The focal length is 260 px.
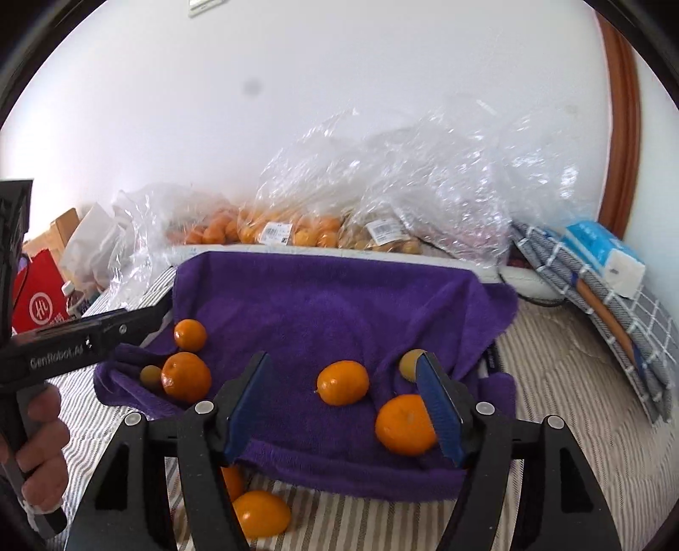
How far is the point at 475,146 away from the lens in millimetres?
240

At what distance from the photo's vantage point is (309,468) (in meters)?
0.115

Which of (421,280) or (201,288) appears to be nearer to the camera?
(421,280)

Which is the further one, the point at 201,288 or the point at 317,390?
the point at 201,288

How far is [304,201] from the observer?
14.97 inches

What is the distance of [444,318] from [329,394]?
0.125 meters

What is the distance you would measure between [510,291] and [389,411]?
0.181 m

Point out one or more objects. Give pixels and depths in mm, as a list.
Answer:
- purple towel [323,304]: 263 mm
- orange [405,424]: 134 mm

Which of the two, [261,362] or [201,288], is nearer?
[261,362]

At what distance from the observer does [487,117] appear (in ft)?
0.686

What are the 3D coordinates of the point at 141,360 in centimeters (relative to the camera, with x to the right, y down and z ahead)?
(-19.5, 6.9, 18.9)

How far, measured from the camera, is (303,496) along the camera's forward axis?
126 millimetres

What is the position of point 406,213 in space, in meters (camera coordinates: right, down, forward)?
(0.075, -0.091, 0.303)

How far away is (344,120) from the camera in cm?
34.1

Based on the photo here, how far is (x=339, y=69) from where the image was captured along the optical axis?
0.295 m

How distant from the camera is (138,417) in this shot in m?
0.060

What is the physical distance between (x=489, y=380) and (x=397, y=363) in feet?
0.241

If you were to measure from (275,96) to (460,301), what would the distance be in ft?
1.332
